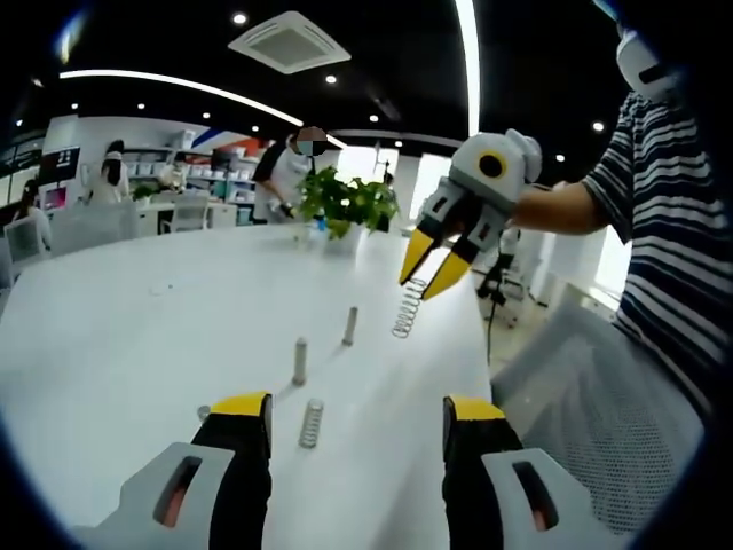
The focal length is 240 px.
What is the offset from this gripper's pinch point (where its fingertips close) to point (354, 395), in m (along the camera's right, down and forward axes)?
(-0.012, 0.066, 0.134)

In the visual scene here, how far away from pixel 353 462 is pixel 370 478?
2.2 centimetres

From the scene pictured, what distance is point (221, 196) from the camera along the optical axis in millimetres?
3314

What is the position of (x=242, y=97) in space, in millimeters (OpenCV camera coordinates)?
(-2099, -3256, 2910)

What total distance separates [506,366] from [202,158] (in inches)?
208.07

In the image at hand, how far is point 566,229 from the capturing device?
276 millimetres

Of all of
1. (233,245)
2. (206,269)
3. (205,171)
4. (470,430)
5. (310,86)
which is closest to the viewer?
(470,430)

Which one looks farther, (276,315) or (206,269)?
(206,269)

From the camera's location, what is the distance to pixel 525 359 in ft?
0.892

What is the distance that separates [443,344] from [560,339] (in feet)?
0.664

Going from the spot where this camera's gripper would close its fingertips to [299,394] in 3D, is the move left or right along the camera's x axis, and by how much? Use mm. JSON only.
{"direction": "left", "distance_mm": 71}

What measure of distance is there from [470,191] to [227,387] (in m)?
0.324

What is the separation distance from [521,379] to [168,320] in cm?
52.7

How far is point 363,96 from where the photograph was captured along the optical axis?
10.280 ft

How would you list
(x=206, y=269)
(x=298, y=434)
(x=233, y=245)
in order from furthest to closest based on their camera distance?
1. (x=233, y=245)
2. (x=206, y=269)
3. (x=298, y=434)

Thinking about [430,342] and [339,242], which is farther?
[339,242]

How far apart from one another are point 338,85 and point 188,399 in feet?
13.639

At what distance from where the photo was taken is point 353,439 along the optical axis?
0.627 feet

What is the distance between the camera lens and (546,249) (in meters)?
3.663

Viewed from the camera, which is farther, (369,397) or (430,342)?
(430,342)

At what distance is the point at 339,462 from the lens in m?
0.164

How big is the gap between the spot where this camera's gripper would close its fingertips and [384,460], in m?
0.113

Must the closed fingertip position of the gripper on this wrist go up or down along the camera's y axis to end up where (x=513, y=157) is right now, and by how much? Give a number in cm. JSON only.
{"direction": "up", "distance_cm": 16.9}

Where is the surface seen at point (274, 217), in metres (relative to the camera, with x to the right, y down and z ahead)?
(-0.607, -0.462, 1.552)

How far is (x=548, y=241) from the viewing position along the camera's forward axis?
365.9 cm

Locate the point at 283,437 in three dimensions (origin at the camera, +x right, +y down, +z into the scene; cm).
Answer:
(-7.0, 13.6, 17.7)

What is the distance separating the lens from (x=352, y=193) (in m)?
0.854
